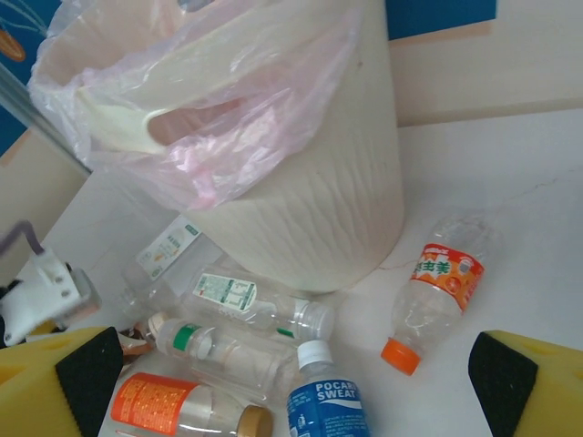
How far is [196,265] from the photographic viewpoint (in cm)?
43.5

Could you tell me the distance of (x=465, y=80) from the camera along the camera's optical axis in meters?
0.436

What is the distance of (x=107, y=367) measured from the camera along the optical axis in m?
0.089

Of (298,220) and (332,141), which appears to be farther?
(298,220)

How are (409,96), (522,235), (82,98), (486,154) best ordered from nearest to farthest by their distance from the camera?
(82,98), (522,235), (486,154), (409,96)

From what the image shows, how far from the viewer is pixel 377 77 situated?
244 millimetres

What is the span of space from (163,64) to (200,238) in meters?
0.305

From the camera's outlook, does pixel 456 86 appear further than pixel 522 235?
Yes

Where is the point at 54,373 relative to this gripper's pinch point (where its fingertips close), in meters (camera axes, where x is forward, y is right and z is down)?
(-0.023, -0.048, -0.003)

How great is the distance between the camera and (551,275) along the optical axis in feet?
1.063

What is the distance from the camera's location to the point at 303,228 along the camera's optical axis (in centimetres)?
29.9

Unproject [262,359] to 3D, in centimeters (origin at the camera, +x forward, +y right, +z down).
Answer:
(34.3, -2.6, 13.5)

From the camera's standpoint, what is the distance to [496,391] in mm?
83

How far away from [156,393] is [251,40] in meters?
0.316

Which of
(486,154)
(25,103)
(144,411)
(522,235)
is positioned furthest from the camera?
(25,103)

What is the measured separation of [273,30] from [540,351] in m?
0.166

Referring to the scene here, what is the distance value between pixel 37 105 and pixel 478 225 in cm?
35.6

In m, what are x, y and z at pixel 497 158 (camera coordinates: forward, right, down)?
(0.419, 0.245, -0.070)

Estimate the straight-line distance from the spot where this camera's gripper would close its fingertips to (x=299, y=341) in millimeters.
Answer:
261

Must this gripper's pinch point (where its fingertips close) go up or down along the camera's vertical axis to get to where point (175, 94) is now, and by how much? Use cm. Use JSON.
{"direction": "up", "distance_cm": 9.7}

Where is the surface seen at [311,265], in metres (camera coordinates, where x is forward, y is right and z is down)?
(0.350, 0.021, 0.046)

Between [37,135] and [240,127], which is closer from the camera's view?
[240,127]

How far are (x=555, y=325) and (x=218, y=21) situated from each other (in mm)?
344

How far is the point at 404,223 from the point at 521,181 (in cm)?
13.3

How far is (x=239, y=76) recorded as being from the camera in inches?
7.14

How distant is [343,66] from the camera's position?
0.202 m

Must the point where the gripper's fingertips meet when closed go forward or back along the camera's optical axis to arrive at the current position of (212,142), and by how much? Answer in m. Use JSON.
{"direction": "forward", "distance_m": 0.114}
